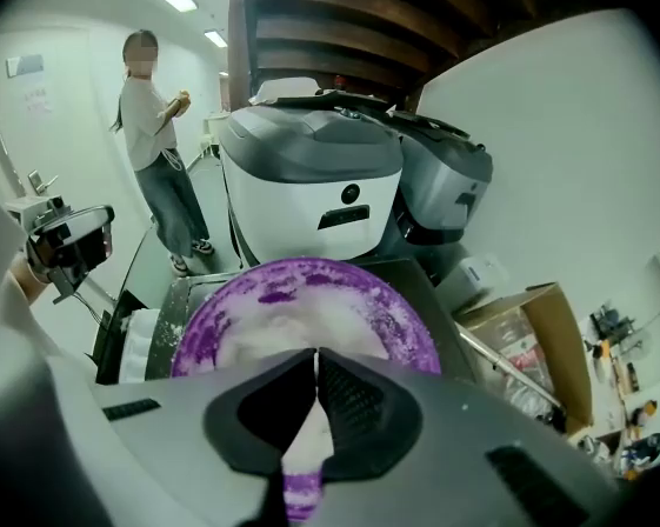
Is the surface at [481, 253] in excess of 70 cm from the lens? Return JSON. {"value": true}
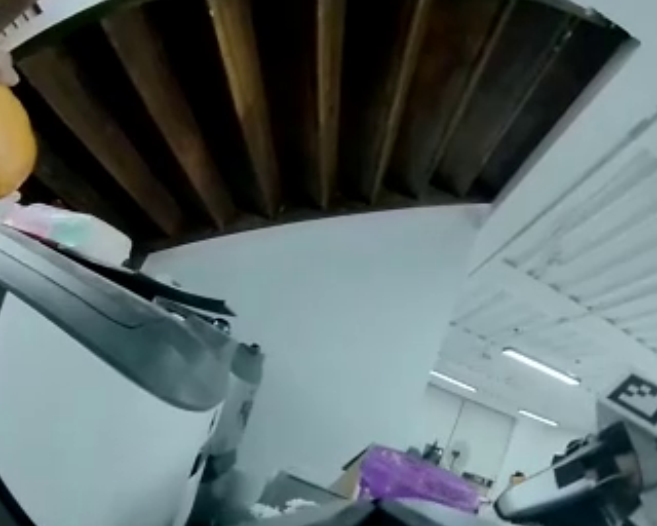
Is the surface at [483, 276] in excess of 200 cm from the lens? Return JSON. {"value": true}
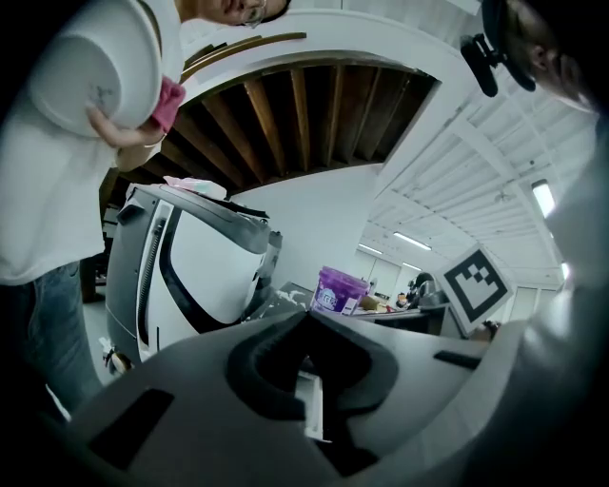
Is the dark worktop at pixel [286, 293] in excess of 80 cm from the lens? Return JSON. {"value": false}
